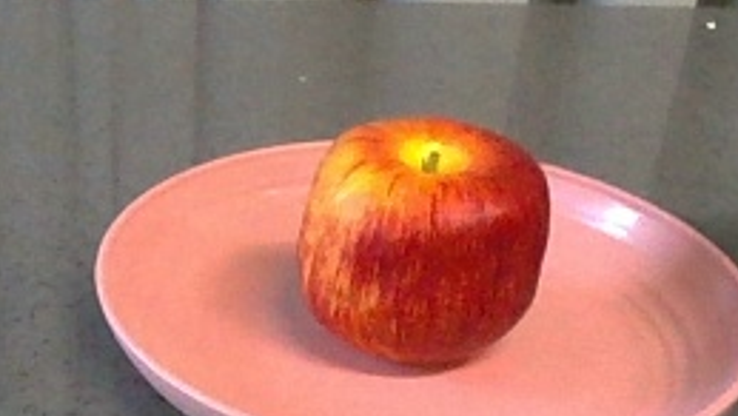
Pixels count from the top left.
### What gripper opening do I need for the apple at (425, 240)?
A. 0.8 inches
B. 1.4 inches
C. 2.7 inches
C

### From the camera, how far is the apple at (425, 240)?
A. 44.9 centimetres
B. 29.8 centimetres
B

